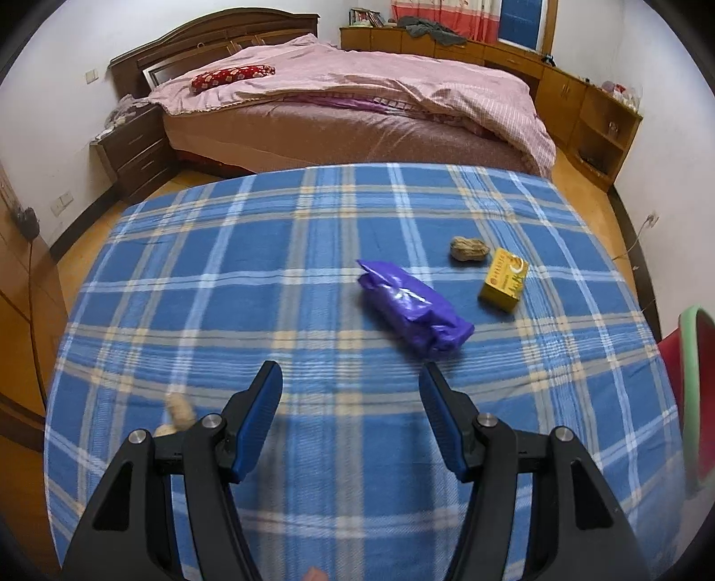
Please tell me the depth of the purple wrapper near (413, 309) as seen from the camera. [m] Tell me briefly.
Depth: 0.144 metres.
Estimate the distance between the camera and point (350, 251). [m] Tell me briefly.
About 0.196 metres from the camera.
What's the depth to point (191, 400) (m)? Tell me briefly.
0.129 metres or so.
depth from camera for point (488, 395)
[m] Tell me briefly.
Close to 0.133 metres.
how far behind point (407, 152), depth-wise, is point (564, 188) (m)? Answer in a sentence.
That's about 0.690 metres.
